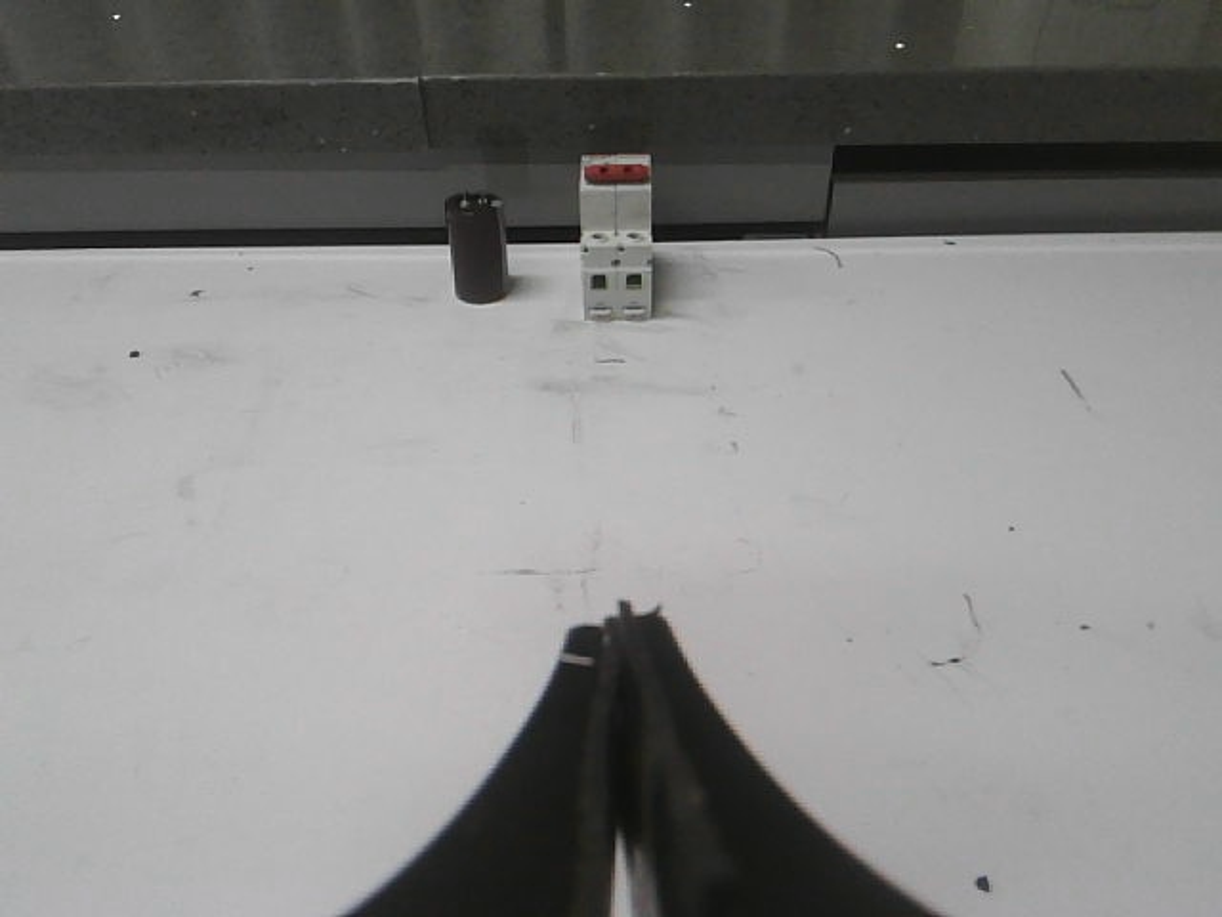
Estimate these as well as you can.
the dark cylinder len (mm) ... 56
object width the dark cylinder (mm) ... 28
